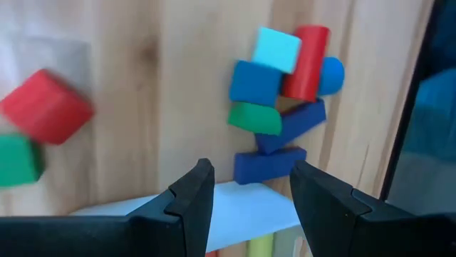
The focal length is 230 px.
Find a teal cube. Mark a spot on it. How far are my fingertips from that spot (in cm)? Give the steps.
Where the fingertips would meet: at (251, 171), depth ≈ 11.0 cm
Teal cube: at (276, 53), depth ≈ 17.9 cm
Ahead = object depth − fingertip depth = 17.9 − 11.0 = 6.9 cm
Right of the fingertips ≈ 2.6 cm
Down from the fingertips ≈ -7.9 cm
Straight-line distance = √(ahead² + right² + down²) = √(6.9² + 2.6² + (-7.9)²) = 10.8 cm
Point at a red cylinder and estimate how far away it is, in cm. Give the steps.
Position in the image: (300, 88)
Edges: (297, 98), (313, 25)
Apparent span = √((313 − 297)² + (98 − 25)²) = 75 px
True span ≈ 5.8 cm
Depth = focal length × true span / apparent span = 230 × 5.8 / 75 = 17.8 cm
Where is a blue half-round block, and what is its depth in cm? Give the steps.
Position in the image: (331, 76)
Edges: (329, 94), (335, 58)
Apparent span = √((335 − 329)² + (94 − 58)²) = 36 px
True span ≈ 3.3 cm
Depth = focal length × true span / apparent span = 230 × 3.3 / 36 = 21.1 cm
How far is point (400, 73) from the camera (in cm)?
28.5
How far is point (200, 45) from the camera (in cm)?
17.1
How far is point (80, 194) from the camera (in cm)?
16.3
